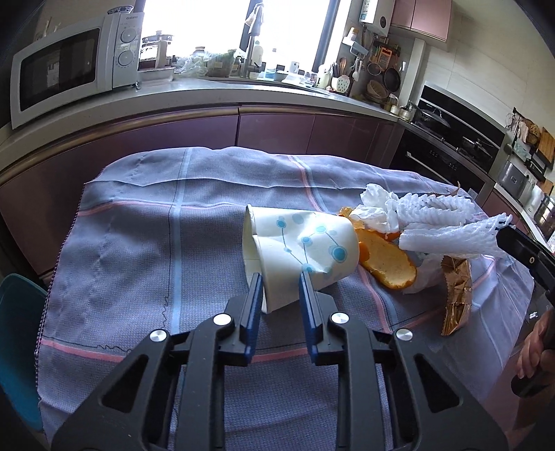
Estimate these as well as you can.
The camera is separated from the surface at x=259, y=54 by 86.9 cm.
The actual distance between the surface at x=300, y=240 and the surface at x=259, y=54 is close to 117.3 cm.
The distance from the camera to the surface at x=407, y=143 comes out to 133.9 cm.
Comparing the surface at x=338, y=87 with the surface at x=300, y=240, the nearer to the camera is the surface at x=300, y=240.
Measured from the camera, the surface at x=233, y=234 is 18.6 cm away.
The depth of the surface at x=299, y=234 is 14.7 cm.
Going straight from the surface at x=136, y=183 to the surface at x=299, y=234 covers 19.7 cm.
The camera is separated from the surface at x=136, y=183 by 20.5 cm.
